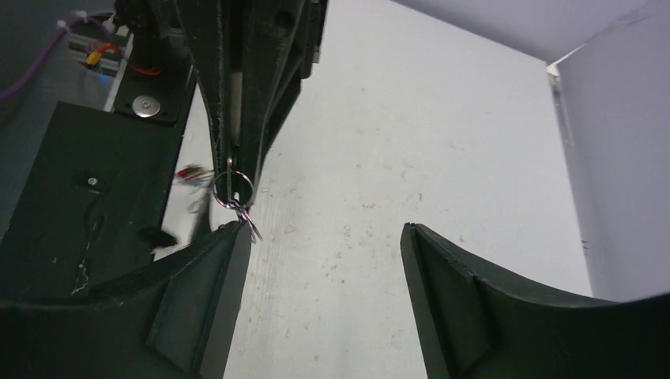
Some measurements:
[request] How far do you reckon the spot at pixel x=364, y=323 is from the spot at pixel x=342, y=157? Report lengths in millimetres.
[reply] 227mm
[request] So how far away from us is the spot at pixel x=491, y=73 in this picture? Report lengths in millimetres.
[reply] 695mm
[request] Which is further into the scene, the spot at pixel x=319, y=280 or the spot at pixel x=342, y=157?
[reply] the spot at pixel x=342, y=157
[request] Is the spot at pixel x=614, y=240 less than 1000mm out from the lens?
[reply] yes
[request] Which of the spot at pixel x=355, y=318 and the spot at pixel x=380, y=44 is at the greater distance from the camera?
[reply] the spot at pixel x=380, y=44
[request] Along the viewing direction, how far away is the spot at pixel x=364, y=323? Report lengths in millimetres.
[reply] 432mm
